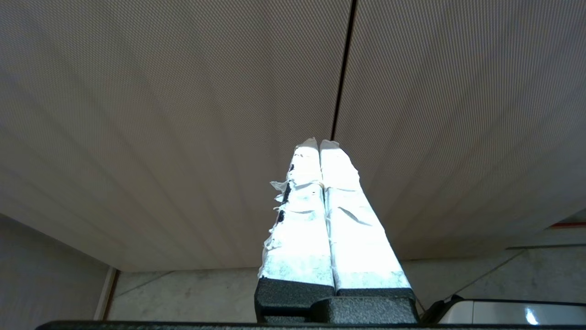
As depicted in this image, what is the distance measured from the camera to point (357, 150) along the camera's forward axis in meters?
0.30

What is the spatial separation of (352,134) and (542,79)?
5.91 inches

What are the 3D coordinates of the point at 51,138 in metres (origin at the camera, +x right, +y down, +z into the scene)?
(-0.220, -0.028, 0.267)

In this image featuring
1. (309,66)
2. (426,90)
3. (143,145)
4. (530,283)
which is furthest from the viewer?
(530,283)

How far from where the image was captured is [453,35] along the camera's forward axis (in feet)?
0.63

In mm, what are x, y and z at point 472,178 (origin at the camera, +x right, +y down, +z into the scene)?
(216, 11, 359)

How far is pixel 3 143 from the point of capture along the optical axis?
0.890ft

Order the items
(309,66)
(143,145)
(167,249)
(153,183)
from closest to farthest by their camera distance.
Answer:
(309,66), (143,145), (153,183), (167,249)

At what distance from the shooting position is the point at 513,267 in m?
0.71

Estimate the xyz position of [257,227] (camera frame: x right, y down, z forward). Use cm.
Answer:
(-5.7, 9.0, 46.3)

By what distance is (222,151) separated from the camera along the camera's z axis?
0.954 feet

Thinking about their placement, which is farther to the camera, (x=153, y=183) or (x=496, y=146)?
(x=153, y=183)

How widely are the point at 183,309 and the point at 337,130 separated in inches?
23.95

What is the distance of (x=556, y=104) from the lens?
0.25m

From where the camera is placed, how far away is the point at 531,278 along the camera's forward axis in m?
0.70

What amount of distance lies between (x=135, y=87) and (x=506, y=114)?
0.31m

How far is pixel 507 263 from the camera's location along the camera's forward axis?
28.37 inches

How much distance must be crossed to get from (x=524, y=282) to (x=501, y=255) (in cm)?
7.2

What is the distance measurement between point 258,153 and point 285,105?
0.235 ft

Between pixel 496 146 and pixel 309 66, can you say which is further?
pixel 496 146

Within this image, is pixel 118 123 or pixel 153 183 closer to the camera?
pixel 118 123

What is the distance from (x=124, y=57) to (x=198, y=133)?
0.281ft

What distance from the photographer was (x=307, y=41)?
7.53 inches
